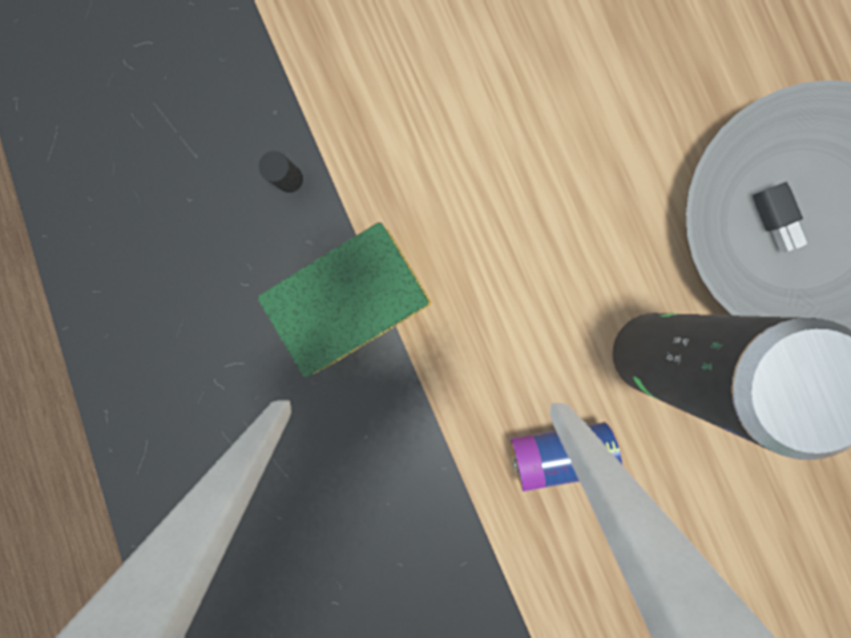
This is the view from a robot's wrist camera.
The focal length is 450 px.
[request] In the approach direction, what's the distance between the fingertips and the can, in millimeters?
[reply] 47
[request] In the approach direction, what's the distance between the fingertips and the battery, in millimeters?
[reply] 124
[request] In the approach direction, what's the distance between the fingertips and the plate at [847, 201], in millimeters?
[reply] 192
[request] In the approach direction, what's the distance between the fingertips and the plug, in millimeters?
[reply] 179
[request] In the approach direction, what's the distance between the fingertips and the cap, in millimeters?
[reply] 196
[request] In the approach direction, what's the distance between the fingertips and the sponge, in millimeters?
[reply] 154
